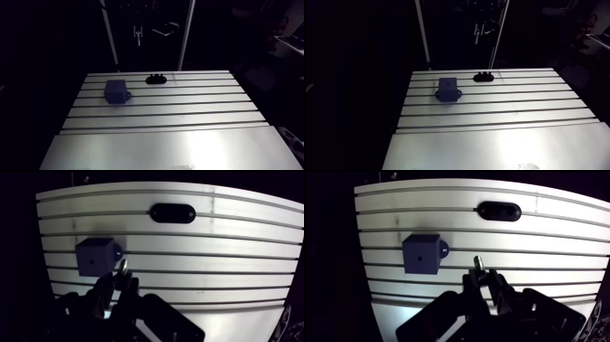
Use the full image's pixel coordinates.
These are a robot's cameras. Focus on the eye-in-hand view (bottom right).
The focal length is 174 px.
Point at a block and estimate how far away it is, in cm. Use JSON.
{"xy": [420, 254], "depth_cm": 36.9}
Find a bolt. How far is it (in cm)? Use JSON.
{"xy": [478, 263], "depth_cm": 18.9}
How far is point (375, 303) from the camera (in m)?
0.501
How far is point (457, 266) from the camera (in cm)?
45.4
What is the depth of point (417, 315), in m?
0.106
